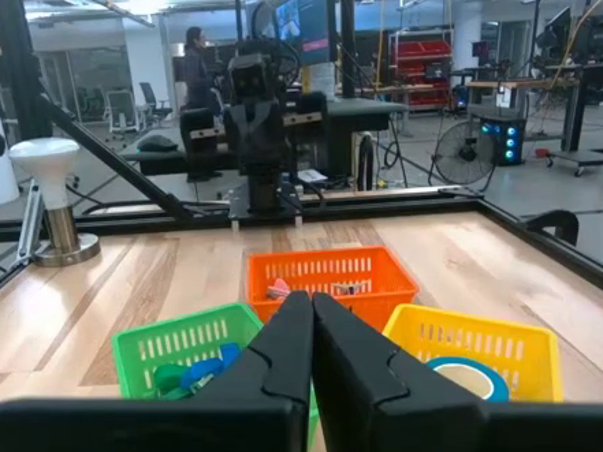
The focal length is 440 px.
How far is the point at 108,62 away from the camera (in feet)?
12.566

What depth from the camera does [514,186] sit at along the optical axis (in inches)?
134.97

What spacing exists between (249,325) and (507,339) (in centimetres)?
19.9

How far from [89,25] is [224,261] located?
399.3 centimetres

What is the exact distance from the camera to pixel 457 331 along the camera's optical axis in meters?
0.355

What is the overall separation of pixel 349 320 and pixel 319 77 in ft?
3.466

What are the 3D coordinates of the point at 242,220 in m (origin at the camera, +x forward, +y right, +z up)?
(0.737, -0.100, 0.009)

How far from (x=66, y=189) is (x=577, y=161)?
3.914 m

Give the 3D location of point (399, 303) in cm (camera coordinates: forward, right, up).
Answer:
(39.8, 8.6, -6.9)

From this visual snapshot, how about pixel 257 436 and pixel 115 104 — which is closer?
pixel 257 436

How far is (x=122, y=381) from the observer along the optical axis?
0.960 ft

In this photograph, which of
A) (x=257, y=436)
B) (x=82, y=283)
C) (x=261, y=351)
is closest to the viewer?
(x=257, y=436)

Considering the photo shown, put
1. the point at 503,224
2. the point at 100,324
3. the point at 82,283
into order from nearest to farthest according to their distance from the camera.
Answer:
the point at 100,324 → the point at 82,283 → the point at 503,224

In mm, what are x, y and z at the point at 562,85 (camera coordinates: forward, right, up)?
(3635, 2040, 1104)

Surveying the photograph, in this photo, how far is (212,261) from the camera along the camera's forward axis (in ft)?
2.036

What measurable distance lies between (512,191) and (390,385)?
141.46 inches

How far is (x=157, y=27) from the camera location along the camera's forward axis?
385.5 centimetres

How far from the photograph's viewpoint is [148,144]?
3.819ft

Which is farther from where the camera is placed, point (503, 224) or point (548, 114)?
point (548, 114)

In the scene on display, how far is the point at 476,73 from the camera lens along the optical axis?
400.3 cm

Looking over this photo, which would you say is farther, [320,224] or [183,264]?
[320,224]

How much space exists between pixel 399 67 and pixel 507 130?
1134 millimetres

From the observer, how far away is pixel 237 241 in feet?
2.283
